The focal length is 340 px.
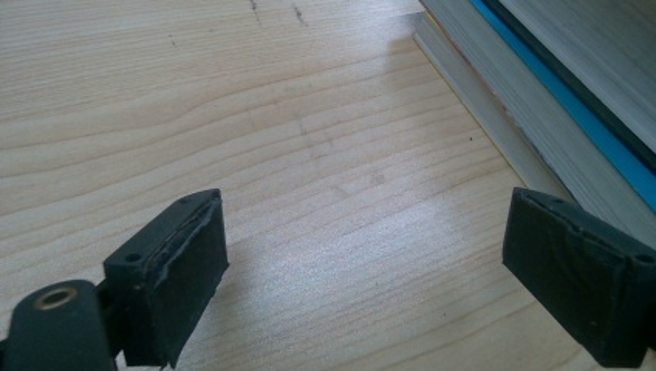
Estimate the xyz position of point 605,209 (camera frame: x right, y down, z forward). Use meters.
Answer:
(0.090, 0.008, 0.108)

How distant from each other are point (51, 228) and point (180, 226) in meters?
0.075

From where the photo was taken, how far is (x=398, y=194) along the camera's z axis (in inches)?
5.19

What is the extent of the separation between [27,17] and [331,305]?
7.43 inches

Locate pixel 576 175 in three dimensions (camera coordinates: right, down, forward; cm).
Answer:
(8.5, -0.4, 11.4)

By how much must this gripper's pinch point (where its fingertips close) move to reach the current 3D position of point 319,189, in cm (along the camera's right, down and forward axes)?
(-1.3, -0.6, 1.6)

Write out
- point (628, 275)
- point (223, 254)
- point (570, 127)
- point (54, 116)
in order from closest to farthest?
point (628, 275)
point (223, 254)
point (570, 127)
point (54, 116)

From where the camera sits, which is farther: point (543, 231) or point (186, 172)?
point (186, 172)

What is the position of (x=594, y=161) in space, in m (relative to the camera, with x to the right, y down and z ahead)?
(0.086, -0.008, 0.107)

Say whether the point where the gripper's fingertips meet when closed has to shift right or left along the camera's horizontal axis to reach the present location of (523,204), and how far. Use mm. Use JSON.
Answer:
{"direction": "right", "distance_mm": 40}

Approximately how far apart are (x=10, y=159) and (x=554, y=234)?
0.176 meters

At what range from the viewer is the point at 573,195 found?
117 mm

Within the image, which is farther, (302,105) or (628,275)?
(302,105)

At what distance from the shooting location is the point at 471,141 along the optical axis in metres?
0.146

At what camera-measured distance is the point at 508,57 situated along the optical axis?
0.412ft

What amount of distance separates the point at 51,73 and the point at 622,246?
19.9 cm

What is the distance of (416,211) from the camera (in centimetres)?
12.9

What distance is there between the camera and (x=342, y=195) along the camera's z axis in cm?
12.9

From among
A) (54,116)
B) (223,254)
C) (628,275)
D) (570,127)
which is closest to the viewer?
(628,275)

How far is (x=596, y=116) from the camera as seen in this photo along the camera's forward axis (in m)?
0.109

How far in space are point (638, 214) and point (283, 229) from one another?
0.364ft

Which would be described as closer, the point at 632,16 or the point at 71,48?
the point at 632,16

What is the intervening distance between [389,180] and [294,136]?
4.2cm

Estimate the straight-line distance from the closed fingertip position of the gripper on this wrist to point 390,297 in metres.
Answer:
0.033

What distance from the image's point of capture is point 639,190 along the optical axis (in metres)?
0.099

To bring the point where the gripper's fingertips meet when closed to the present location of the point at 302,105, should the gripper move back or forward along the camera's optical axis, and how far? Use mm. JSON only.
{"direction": "forward", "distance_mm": 33}

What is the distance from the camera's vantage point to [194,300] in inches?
2.98
